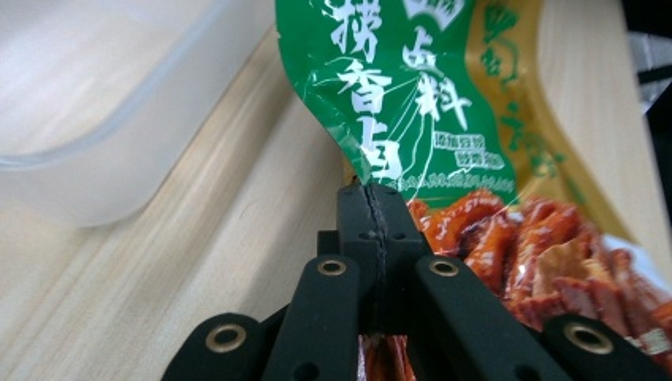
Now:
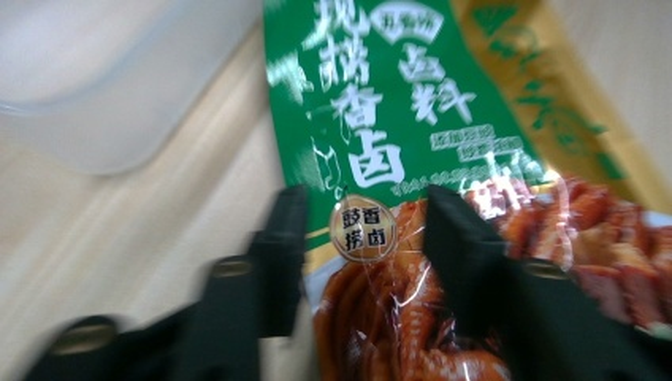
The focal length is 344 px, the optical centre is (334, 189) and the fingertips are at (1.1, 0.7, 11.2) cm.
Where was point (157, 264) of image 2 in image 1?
[159, 324]
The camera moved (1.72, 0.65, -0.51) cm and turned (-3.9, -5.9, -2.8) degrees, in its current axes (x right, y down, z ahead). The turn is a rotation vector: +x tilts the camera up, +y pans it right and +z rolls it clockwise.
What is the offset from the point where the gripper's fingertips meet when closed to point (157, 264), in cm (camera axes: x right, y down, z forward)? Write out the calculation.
Same point in image 1: (159, 324)
Lens distortion: small
With the camera's turn undone = (159, 324) rotated by (3.9, 5.9, 2.8) degrees = (200, 285)
Parallax in x = 200 - 157 = 43 px
Pixels from centre = 200 - 334 = -134 px
Depth = (focal length × move right - pixels from centre × move ahead) / parallax = (344 × 1.72 - (-134) × (-0.51)) / 43 = (591.68 - 68.34) / 43 = 523.34 / 43 = 12.2 cm
Right of the camera = (x - centre x) × depth / focal length = (157 - 334) × 12.2 / 344 = -6.3 cm
Down from the camera = (y - centre y) × depth / focal length = (264 - 189) × 12.2 / 344 = 2.7 cm
From the fingertips = (right, down, depth) - fingertips = (-6.3, 2.7, 12.2) - (1.1, 0.7, 11.2) = (-7.4, 2.0, 1.0) cm
If I closed now, would that point be between the fingertips? no
